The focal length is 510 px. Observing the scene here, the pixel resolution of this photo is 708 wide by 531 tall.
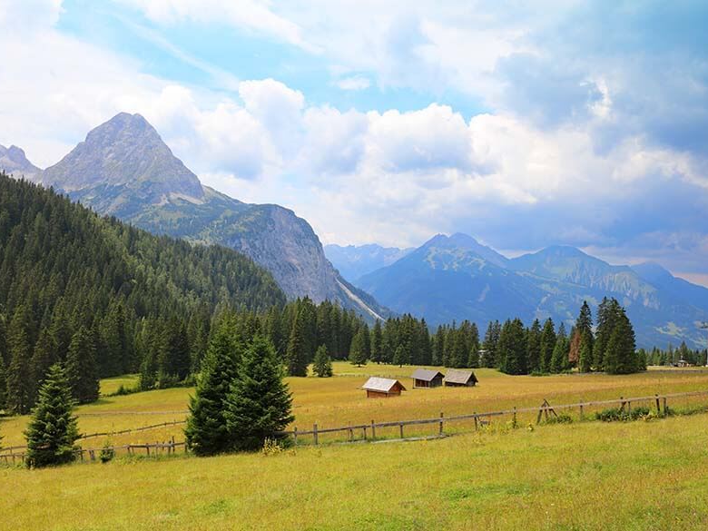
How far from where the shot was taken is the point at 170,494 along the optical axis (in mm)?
22607

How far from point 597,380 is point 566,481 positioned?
6714 cm

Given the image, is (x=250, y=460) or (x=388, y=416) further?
(x=388, y=416)

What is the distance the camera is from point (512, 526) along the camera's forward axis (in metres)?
12.9

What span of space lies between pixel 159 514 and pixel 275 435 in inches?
721

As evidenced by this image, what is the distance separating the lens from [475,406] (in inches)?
1943

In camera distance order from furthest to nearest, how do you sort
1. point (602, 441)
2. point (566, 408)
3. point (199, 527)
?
point (566, 408)
point (602, 441)
point (199, 527)

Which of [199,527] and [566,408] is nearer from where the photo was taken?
[199,527]

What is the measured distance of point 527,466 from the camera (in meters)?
20.1

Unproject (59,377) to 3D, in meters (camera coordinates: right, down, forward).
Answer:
(-23.97, 9.15, 41.47)

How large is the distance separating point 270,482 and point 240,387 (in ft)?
50.3

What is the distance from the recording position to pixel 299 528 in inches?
593

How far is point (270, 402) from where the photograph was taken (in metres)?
37.2

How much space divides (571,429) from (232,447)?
2331 centimetres

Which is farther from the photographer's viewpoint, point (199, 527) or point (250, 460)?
point (250, 460)

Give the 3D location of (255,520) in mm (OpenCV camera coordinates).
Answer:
(-3207, 8342, 16505)

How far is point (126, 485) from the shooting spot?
26.7 metres

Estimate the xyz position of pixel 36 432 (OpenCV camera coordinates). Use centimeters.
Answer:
(-2558, 1354, 4111)

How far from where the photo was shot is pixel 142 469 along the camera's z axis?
32.6 meters

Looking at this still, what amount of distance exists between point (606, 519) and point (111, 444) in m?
47.3

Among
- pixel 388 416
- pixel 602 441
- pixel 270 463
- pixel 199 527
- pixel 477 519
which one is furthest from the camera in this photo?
pixel 388 416

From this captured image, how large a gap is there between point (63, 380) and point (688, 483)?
138 feet

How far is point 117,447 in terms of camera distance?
139ft
